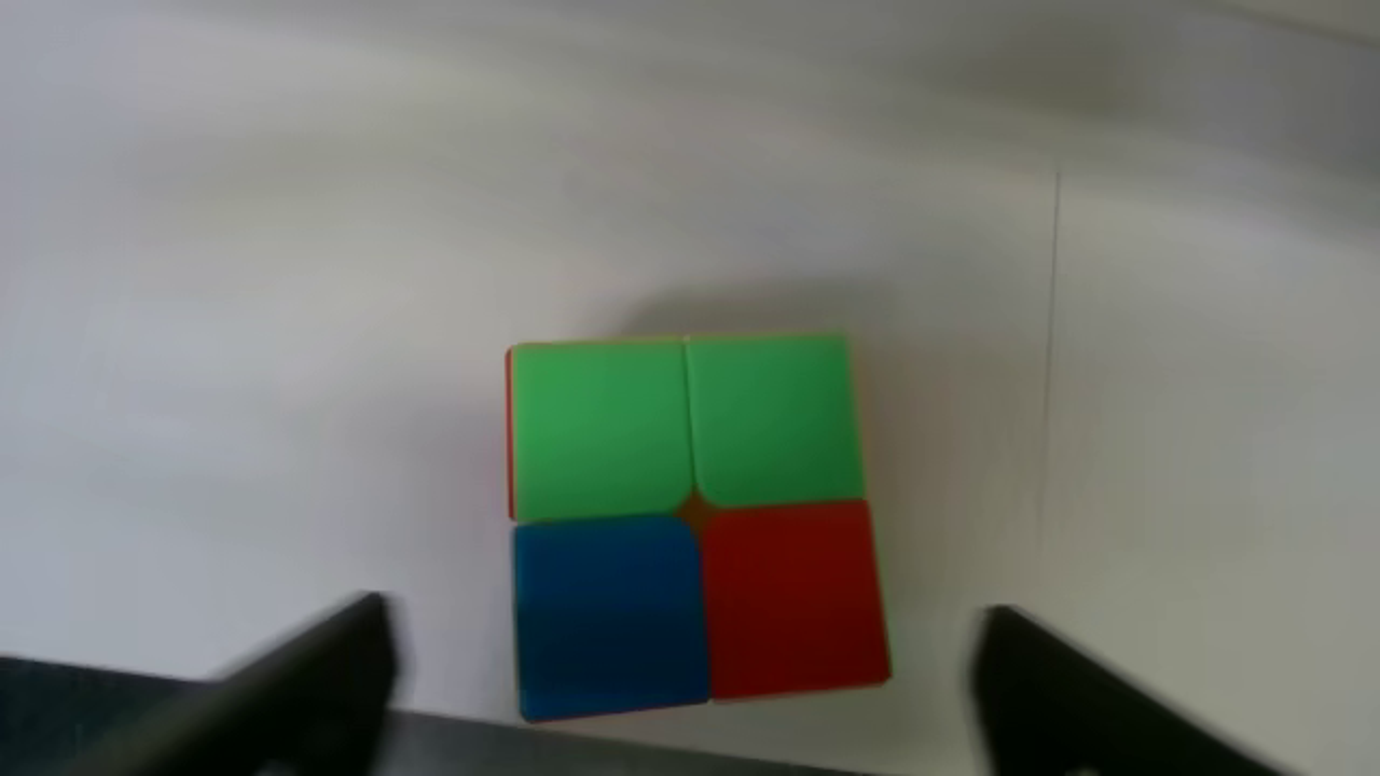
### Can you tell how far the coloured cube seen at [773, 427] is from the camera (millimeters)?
108mm

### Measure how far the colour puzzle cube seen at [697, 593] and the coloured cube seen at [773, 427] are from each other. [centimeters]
2.7cm

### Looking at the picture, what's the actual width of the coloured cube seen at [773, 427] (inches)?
1.0in

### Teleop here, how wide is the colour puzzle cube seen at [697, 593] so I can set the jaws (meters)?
0.052m

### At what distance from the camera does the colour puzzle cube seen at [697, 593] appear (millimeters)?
100mm

